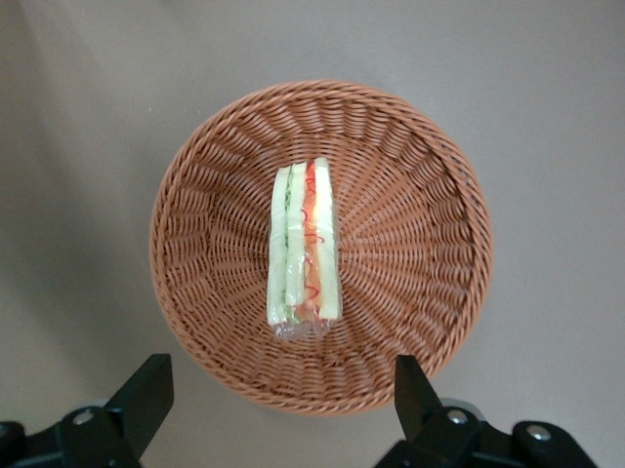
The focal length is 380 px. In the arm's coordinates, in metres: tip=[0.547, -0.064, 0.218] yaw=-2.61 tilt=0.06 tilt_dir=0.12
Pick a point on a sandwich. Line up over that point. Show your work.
Sandwich: at (304, 249)
Going straight down, the gripper lands at: (304, 296)
Gap right in the picture: about -0.002 m
Gap up in the picture: about 0.028 m
Picture right, in the arm's axes = (cos(yaw), sin(yaw)) = (cos(-2.61), sin(-2.61)) = (-0.862, -0.507)
Picture up, in the arm's axes = (-sin(yaw), cos(yaw)) = (0.507, -0.862)
Move = gap right * picture right + gap up * picture up = -0.002 * (-0.862, -0.507) + 0.028 * (0.507, -0.862) = (0.016, -0.023) m
Goal = tip + move = (0.547, -0.064) + (0.016, -0.023) = (0.563, -0.087) m
Length of the move = sqrt(0.016^2 + (-0.023)^2) = 0.028 m
Lined up before moving (within 0.02 m)? 0.028 >= 0.02, so no
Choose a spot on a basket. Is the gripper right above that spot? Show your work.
Basket: at (421, 245)
Going straight down, the gripper lands at: (304, 296)
Gap right in the picture: about 0.102 m
Gap up in the picture: about 0.016 m
Picture right, in the arm's axes = (cos(yaw), sin(yaw)) = (cos(-2.61), sin(-2.61)) = (-0.862, -0.507)
Picture up, in the arm's axes = (-sin(yaw), cos(yaw)) = (0.507, -0.862)
Move = gap right * picture right + gap up * picture up = 0.102 * (-0.862, -0.507) + 0.016 * (0.507, -0.862) = (-0.080, -0.066) m
Goal = tip + move = (0.547, -0.064) + (-0.080, -0.066) = (0.467, -0.130) m
Length of the move = sqrt((-0.080)^2 + (-0.066)^2) = 0.104 m
Lined up (within 0.02 m)? 0.104 >= 0.02, so no
